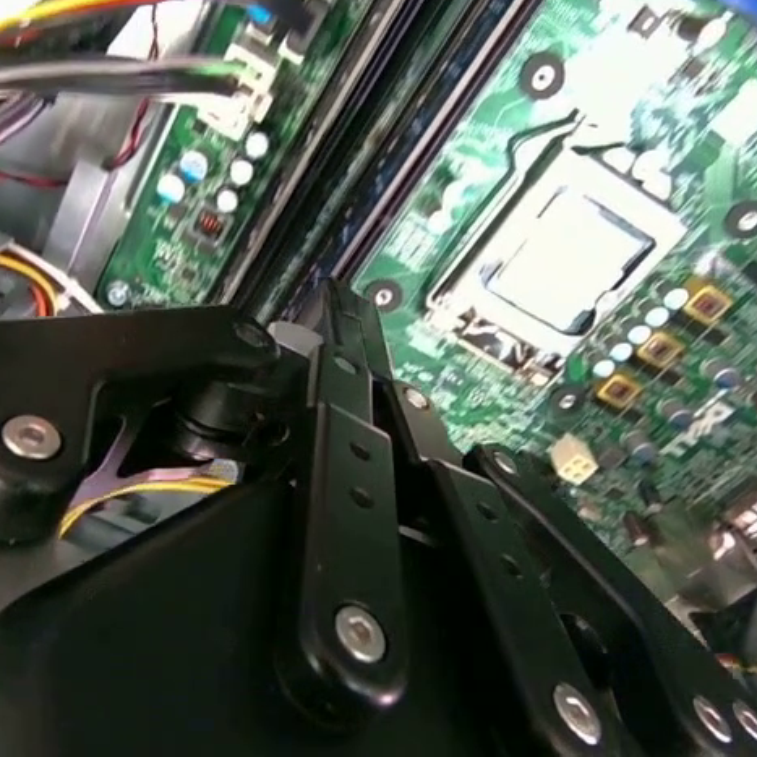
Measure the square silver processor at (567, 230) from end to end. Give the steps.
Physical span ≈ 5.5 cm
Edges: (491, 325), (615, 172)
Span in the image = √((615 − 491)² + (325 − 172)²) = 197 px
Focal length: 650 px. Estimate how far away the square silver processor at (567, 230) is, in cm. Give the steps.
Distance from the camera = focal length × physical span / span in the image = 650 × 5.5 / 197 = 18.1 cm
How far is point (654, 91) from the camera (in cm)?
16.7
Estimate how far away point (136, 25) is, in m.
0.18
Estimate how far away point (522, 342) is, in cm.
20.5
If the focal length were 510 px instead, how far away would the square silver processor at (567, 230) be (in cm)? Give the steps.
Distance from the camera = focal length × physical span / span in the image = 510 × 5.5 / 197 = 14.2 cm
